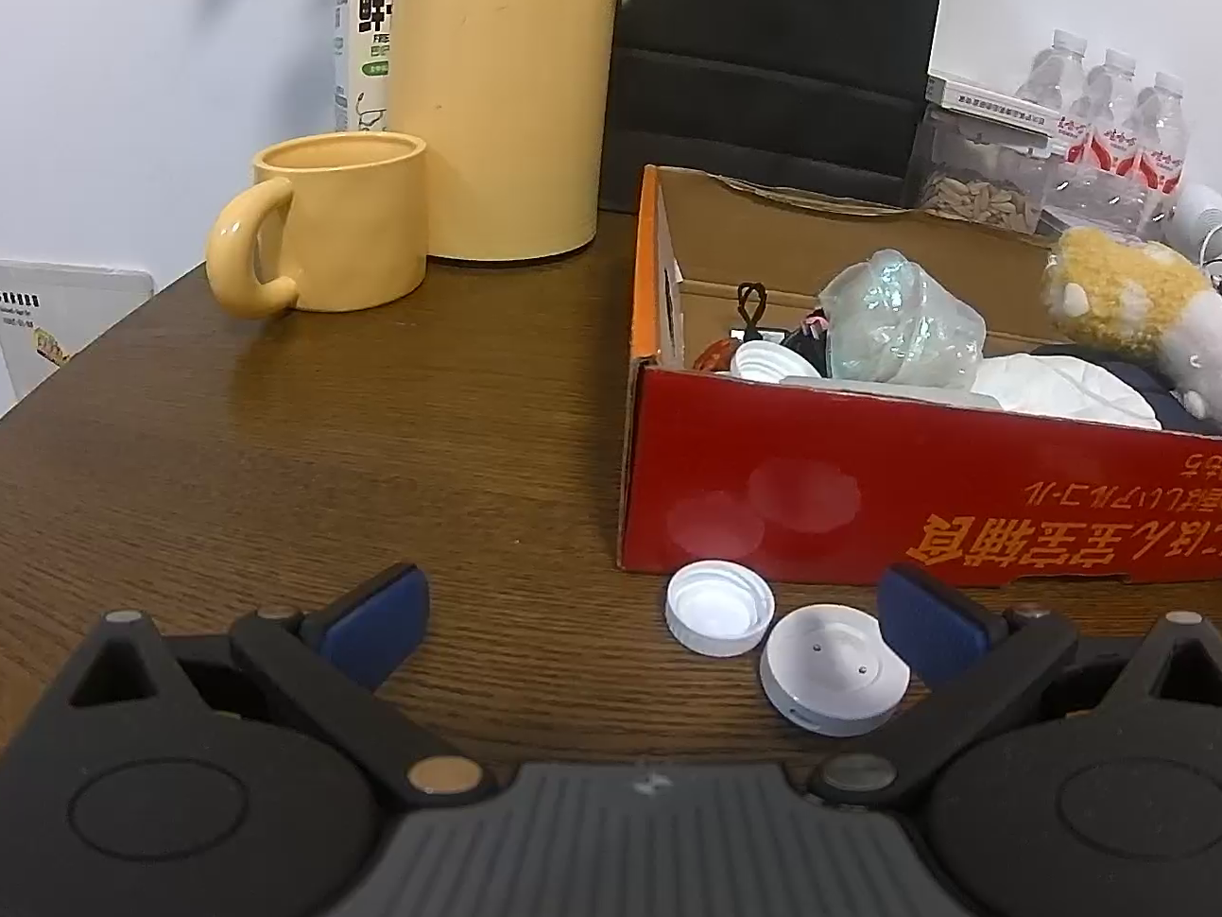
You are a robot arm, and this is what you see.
Prompt: Could a hand that only just wraps around the white lid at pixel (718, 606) manage to wrap around the yellow mug?
Response: no

Prompt: Which object has less sideways clearance from the picture's right border, the yellow mug or the white lid?
Response: the white lid

Prompt: A snug case is made for the yellow mug and another for the white lid. Which case should the gripper reach for to store the white lid, the smaller box or the bigger box?
Response: the smaller box

Prompt: Seen through the back of a slide of this image, which side holds the yellow-white plush toy, right or left?
Response: left

Prompt: By the rule that equal-sized things look smaller with distance, which of two equal-sized objects at these positions would seem largest, the white lid or the yellow mug?
Response: the white lid

Prompt: For the bottle cap at pixel (761, 358) to have a smaller x coordinate than the yellow mug, which way must the x-axis increase across the image: left or right?
Response: left

